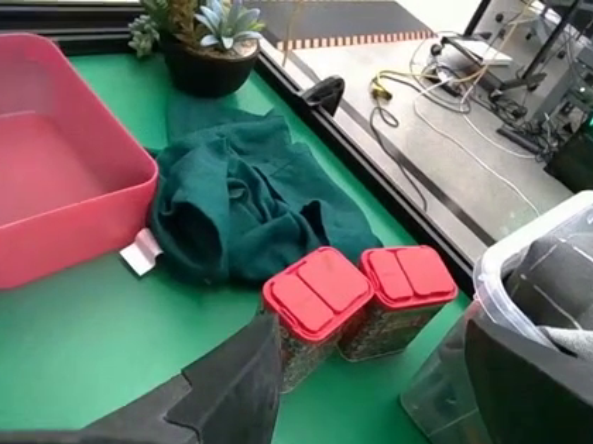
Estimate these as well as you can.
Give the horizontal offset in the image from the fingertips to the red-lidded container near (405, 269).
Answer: Right: 3.8 cm.
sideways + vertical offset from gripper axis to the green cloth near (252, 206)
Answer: Left: 7.8 cm and down: 3.7 cm.
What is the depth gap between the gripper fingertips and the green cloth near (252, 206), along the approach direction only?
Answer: About 26.4 cm.
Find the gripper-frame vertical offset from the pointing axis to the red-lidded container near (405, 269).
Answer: Down: 6.4 cm.
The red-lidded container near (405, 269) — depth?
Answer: About 31.6 cm.
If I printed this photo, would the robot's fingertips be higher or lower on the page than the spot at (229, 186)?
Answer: Lower.
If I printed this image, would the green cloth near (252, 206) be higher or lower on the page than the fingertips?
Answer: Higher.
